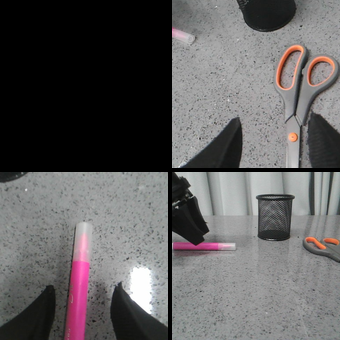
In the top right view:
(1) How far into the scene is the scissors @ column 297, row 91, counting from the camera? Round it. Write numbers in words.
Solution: twenty-five centimetres
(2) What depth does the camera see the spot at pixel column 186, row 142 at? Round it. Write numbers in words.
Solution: twenty-seven centimetres
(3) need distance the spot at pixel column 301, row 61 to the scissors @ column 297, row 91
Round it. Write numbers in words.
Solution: four centimetres
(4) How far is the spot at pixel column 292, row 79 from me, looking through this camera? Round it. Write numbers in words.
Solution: twenty-seven centimetres
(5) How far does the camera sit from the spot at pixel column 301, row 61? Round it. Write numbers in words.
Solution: twenty-seven centimetres
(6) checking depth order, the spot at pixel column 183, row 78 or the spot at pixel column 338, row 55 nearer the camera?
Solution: the spot at pixel column 338, row 55
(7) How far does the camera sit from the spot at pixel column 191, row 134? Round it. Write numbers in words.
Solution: twenty-eight centimetres
